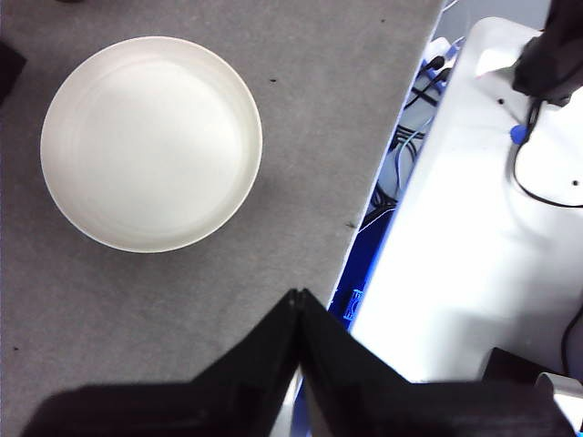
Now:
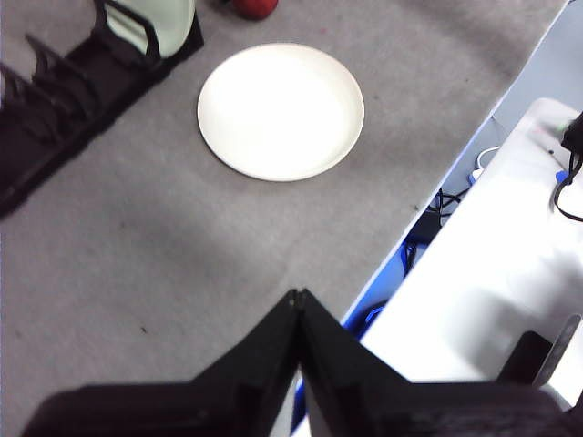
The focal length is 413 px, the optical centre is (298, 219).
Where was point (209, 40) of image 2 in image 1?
[30, 53]
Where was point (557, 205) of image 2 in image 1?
[514, 175]
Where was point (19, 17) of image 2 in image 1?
out of view
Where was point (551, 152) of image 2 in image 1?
[502, 101]
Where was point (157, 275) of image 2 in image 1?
hidden
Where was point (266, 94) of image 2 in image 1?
[128, 119]
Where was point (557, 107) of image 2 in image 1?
[506, 31]
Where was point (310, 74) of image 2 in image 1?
[176, 72]
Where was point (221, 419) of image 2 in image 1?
on the gripper
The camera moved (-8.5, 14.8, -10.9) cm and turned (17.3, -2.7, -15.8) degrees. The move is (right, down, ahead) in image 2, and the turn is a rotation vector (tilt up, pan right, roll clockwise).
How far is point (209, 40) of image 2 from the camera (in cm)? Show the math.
Same point in image 1: (30, 53)
Lens distortion: small
Corrected for the turn = (30, 53) rotated by (-17.3, 2.7, 15.8) degrees = (111, 132)
Parallax in x = 111 - 209 = -98 px
Pixels from centre = 111 - 298 = -187 px
Depth = (focal length · move right - pixels from centre · move ahead) / parallax = (413 · (-8.5) - (-187) · (-10.9)) / (-98) = (-3510.5 - 2038.3) / (-98) = -5548.8 / (-98) = 56.6 cm
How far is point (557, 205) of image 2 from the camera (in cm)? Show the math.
Same point in image 1: (514, 175)
Lens distortion: small
Corrected for the turn = (514, 175) rotated by (-17.3, 2.7, 15.8) degrees = (534, 368)
Parallax in y = 368 - 205 = 163 px
Pixels from centre = 368 - 219 = 149 px
Depth = (focal length · move down - pixels from centre · move ahead) / parallax = (413 · 14.8 - 149 · (-10.9)) / 163 = (6112.4 - (-1624.1)) / 163 = 7736.5 / 163 = 47.5 cm
